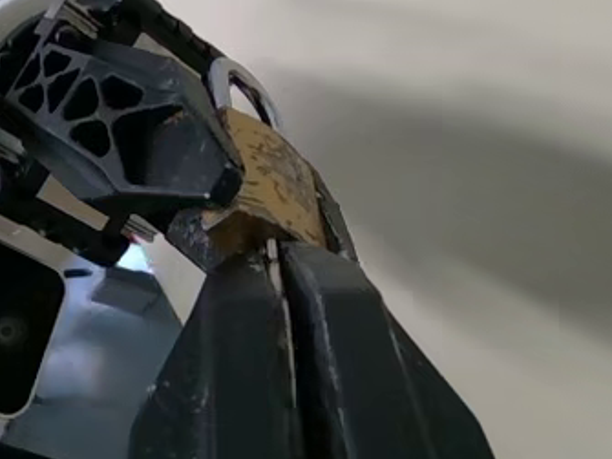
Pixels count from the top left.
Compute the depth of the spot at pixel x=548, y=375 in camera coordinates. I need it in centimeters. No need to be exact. Roughly 18 centimeters.
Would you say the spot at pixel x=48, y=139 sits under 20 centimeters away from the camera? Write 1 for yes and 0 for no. 1
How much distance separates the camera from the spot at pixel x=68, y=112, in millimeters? About 121 millimeters from the camera.
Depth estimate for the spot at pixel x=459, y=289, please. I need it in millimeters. Close to 212 millimeters.
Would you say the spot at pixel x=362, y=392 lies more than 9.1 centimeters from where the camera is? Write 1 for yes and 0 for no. 0
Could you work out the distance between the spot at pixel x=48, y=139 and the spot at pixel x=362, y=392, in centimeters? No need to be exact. My estimate is 9 centimeters.
